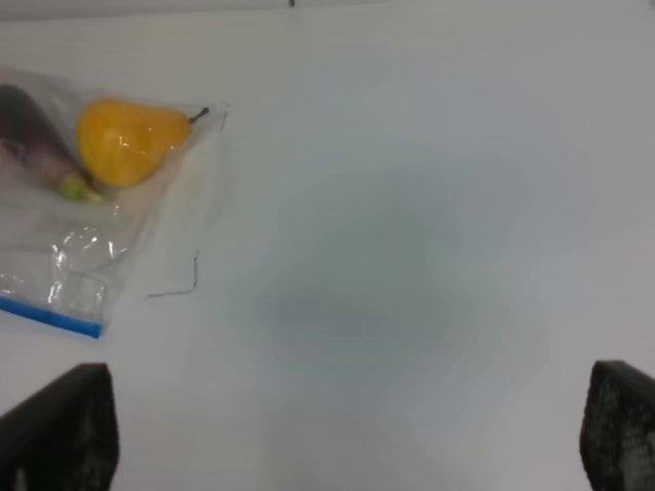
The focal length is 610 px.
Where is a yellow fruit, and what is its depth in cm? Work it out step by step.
Pixel: (127, 138)
Edges: (123, 186), (139, 104)
Size in the image = sqrt((139 - 123)^2 + (186 - 104)^2) = 84 px
Physical size: about 6.9 cm
Depth = focal length * physical size / size in the image = 610 * 6.9 / 84 = 50.1 cm
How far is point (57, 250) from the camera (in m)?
0.504
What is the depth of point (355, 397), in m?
0.395
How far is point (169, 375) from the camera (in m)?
0.422
